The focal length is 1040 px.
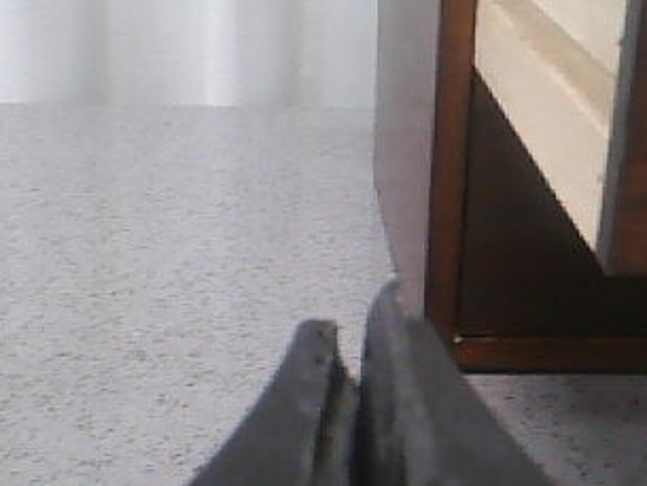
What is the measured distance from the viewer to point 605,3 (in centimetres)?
19.8

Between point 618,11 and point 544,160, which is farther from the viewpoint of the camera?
point 544,160

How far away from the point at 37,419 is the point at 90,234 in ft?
0.603

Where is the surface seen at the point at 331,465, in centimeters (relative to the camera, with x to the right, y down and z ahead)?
(0.1, 1.9, 9.0)

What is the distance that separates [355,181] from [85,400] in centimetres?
28.4

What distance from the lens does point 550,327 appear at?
0.380 metres

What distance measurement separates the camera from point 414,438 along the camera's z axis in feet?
0.282

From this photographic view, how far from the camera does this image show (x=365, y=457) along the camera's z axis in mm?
107

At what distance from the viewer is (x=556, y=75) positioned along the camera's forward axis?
0.239 metres

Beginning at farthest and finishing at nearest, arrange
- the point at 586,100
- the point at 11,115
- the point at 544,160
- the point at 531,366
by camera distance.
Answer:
1. the point at 11,115
2. the point at 531,366
3. the point at 544,160
4. the point at 586,100

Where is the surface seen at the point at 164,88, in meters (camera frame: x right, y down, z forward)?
(-0.123, -0.120, 0.802)

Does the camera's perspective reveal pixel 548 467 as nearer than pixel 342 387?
No

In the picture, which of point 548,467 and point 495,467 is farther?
point 548,467

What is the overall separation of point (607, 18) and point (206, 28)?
617 mm

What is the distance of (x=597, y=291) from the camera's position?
0.375 m

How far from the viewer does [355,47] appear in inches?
31.41

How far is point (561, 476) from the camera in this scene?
1.062 ft

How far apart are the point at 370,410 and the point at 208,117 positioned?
0.682 metres

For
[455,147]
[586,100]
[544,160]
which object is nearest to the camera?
[586,100]

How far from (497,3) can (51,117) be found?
0.518 metres

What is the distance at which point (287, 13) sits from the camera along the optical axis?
0.783m

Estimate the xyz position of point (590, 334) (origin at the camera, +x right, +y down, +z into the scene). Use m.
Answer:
(0.098, 0.033, 0.381)

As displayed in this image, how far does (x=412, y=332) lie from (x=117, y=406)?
0.883ft
